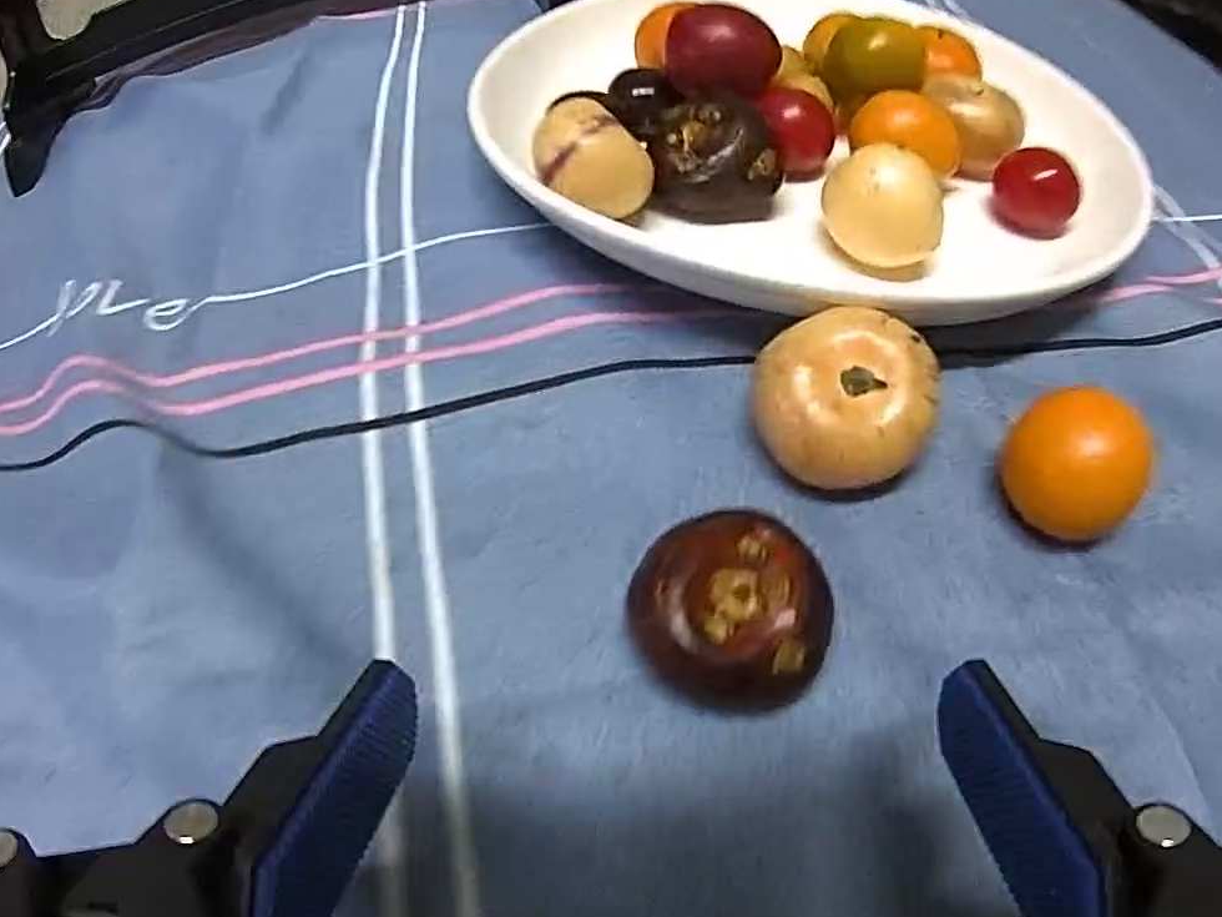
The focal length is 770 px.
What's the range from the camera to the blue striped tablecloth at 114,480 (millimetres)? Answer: About 170 millimetres.
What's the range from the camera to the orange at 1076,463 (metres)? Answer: About 0.159 metres.
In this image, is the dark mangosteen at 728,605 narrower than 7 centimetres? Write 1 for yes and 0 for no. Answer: 1
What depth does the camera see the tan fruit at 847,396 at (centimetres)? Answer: About 17.2 centimetres.
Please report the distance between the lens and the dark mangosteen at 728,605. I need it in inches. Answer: About 5.7 inches.
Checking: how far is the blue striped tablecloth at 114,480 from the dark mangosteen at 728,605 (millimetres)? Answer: About 167 millimetres.
